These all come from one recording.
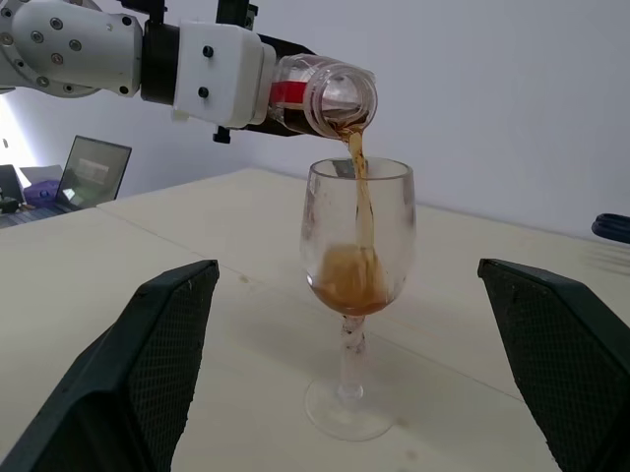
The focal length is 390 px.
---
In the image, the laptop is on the left.
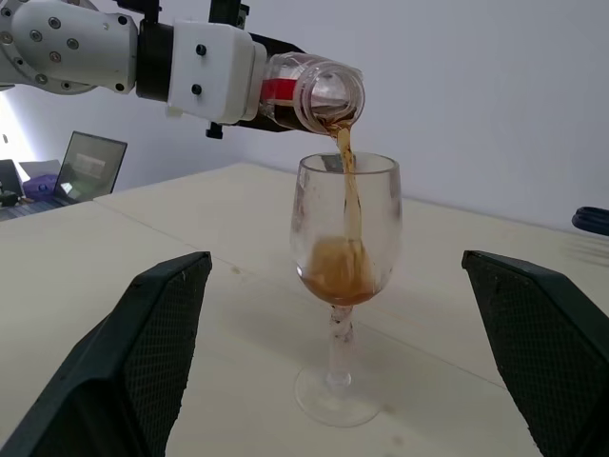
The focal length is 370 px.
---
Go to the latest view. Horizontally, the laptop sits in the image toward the left.
